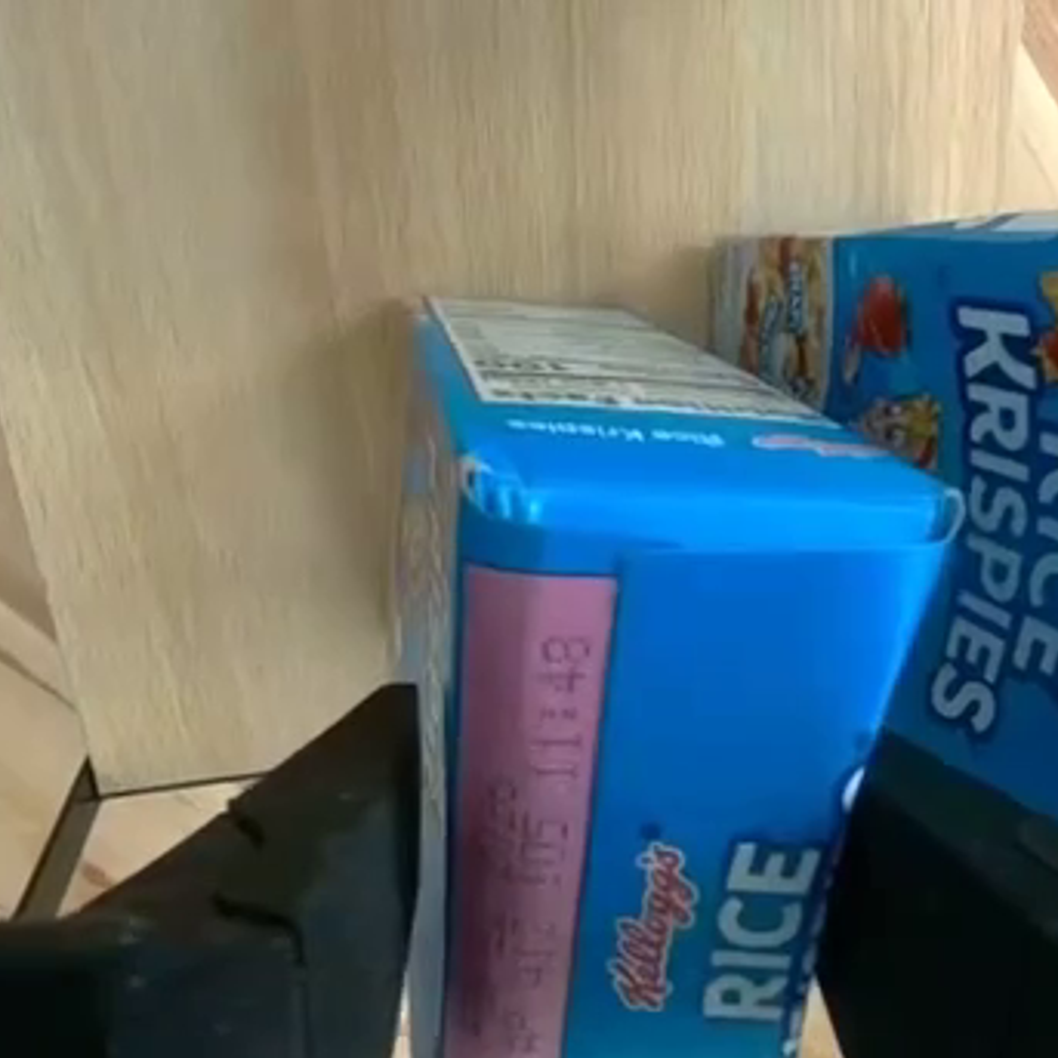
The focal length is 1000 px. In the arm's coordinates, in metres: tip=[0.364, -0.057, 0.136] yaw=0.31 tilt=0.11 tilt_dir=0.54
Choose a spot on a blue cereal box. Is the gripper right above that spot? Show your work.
Blue cereal box: at (673, 550)
Going straight down, the gripper lands at: (614, 726)
Offset right in the image ≈ -0.003 m
Offset up in the image ≈ 0.030 m
Image right, in the arm's axes = (cos(yaw), sin(yaw)) = (cos(0.31), sin(0.31)) = (0.952, 0.305)
Image up, in the arm's axes = (-sin(yaw), cos(yaw)) = (-0.305, 0.952)
Move = offset right × image right + offset up × image up = -0.003 × (0.952, 0.305) + 0.030 × (-0.305, 0.952) = (-0.012, 0.028) m
Target = tip + move = (0.364, -0.057) + (-0.012, 0.028) = (0.352, -0.029) m
Distance to move = √((-0.012)² + 0.028²) = 0.030 m
Lined up (within 0.02 m)? 0.030 ≥ 0.02, so no
